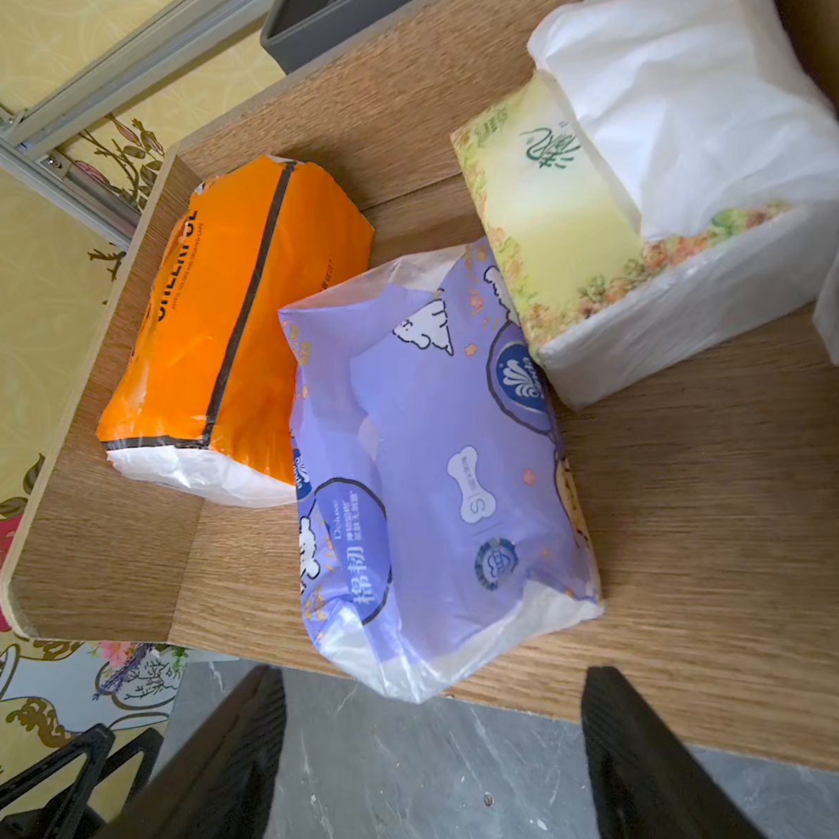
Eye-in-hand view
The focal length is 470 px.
Required end-effector translation to the orange pack @ <240, 326> (millimetres)?
Left: 77 millimeters, up: 34 millimeters and forward: 126 millimeters
Am I, at my fingertips, closer than 200 millimeters to the pale yellow pack @ <559, 218>? Return a boolean.
True
